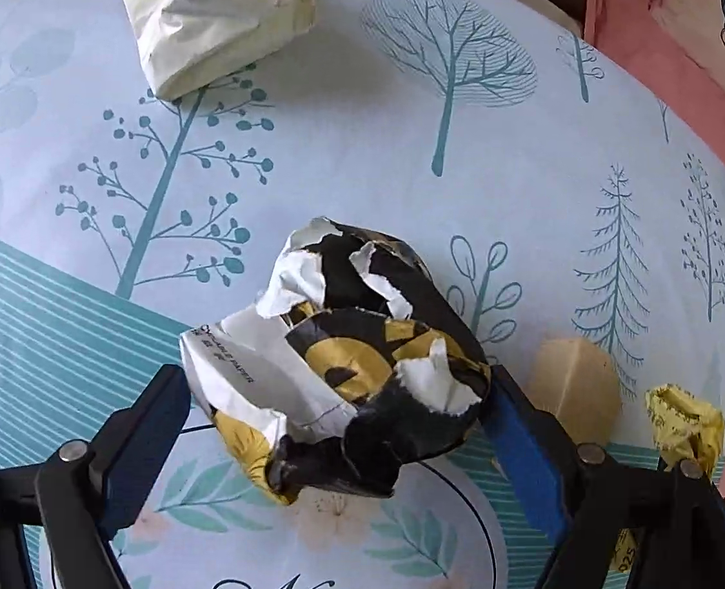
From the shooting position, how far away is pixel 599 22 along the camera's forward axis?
0.507 meters

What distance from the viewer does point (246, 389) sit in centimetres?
9.0

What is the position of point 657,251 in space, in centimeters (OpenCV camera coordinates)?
(17.4, -2.1, 18.5)

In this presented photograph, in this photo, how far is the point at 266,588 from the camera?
11.8 cm

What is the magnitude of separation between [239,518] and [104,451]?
0.233 ft

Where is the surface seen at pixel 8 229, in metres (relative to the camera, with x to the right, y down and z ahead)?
(-0.142, -0.023, 0.111)

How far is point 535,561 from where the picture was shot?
144 mm

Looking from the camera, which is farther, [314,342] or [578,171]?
[578,171]

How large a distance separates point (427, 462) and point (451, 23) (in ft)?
0.687

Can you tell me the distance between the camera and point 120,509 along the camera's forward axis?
64 millimetres

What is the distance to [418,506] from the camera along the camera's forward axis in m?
0.136

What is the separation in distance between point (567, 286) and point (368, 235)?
107 millimetres

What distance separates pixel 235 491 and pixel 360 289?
8.6 centimetres

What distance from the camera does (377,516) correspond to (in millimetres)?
132

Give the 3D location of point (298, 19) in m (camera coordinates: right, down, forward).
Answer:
(-0.022, -0.103, 0.122)

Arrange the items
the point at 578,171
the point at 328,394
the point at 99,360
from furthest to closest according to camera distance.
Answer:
the point at 578,171
the point at 99,360
the point at 328,394

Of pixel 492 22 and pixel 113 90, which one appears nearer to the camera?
pixel 113 90

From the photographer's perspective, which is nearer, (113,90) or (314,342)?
(314,342)

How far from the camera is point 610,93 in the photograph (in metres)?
0.196

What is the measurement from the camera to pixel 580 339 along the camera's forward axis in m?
0.135

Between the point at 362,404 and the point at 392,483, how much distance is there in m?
0.027

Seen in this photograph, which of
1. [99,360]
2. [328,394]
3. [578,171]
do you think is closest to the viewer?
[328,394]

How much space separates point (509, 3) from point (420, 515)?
280mm
